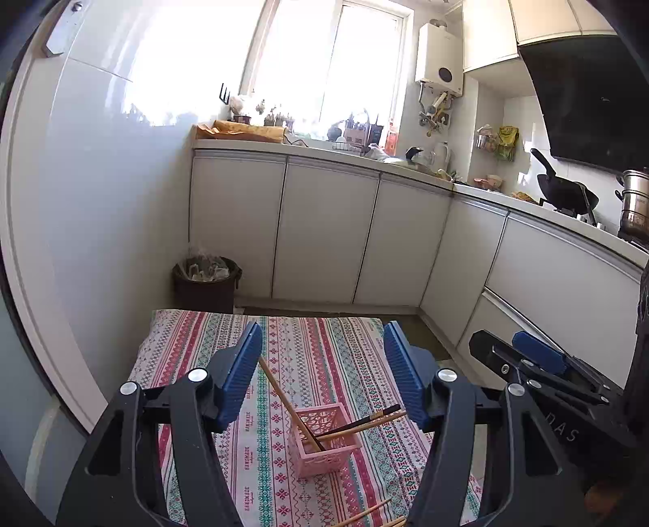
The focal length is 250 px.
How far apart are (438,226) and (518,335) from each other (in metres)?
1.093

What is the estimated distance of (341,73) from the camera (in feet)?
4.445

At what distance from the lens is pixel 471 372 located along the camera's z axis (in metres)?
0.863

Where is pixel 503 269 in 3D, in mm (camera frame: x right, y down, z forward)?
(673, 17, 762)

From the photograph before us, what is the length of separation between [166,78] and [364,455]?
0.995 metres

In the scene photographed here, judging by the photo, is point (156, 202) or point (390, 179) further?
point (390, 179)

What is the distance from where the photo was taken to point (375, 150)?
4.397 feet

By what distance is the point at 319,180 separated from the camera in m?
0.981

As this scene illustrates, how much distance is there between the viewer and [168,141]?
0.612 metres

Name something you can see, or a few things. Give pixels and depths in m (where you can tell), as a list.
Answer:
- striped tablecloth (316,357): 0.528 m
- pink perforated basket (325,444): 0.288 m
- dark bin (206,280)
- white cabinets (325,231): 1.071 m

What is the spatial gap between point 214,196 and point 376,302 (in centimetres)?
92.6

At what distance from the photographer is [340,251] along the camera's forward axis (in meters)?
1.118

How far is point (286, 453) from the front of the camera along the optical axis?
11.88 inches

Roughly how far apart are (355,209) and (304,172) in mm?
268

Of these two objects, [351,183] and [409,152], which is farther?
[409,152]

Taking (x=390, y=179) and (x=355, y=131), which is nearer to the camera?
(x=390, y=179)

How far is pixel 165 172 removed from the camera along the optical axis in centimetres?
64.3

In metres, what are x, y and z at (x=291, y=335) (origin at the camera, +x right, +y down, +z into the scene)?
(-0.077, 0.168, 0.576)
